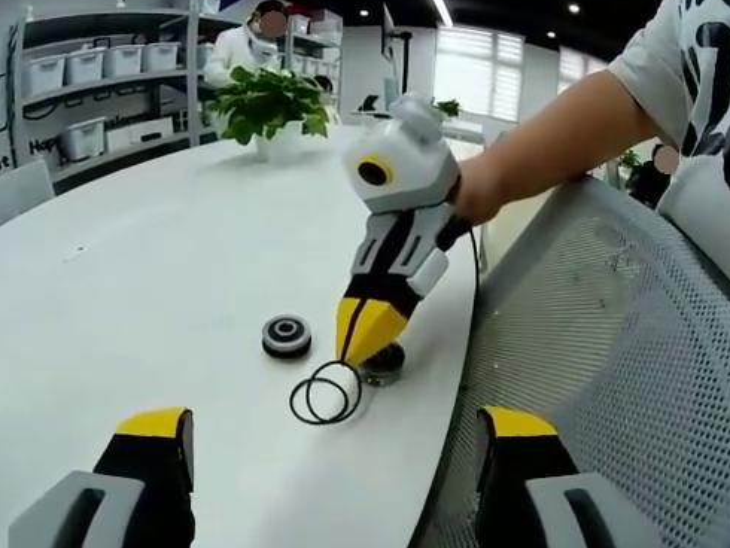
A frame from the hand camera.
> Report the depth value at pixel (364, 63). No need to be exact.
It's about 440 cm away.
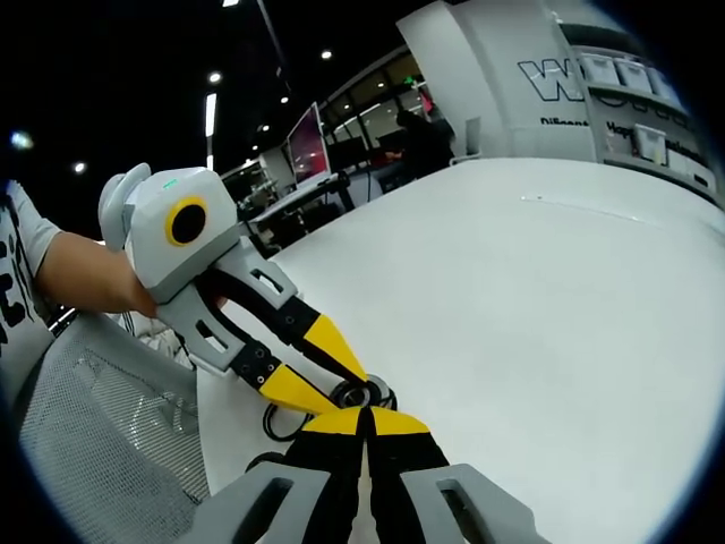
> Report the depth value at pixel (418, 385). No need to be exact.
It's about 15 cm away.
